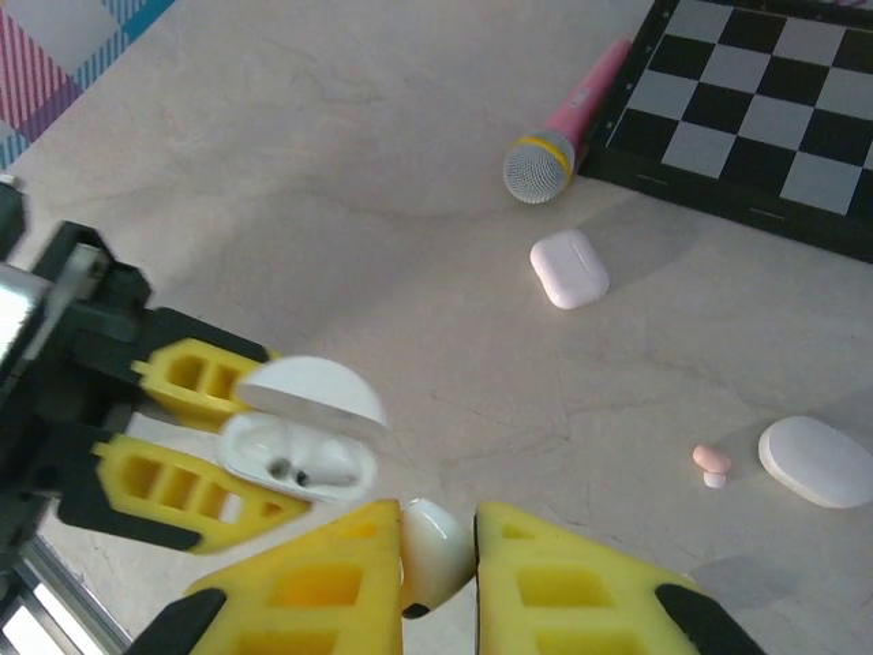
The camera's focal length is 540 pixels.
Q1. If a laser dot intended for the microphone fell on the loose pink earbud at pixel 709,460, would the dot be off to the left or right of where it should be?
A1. Right

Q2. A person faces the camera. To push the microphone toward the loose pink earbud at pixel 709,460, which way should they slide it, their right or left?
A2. Left

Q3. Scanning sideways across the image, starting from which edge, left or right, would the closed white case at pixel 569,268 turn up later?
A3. Left

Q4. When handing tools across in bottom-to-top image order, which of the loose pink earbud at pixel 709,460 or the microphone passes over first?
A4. The loose pink earbud

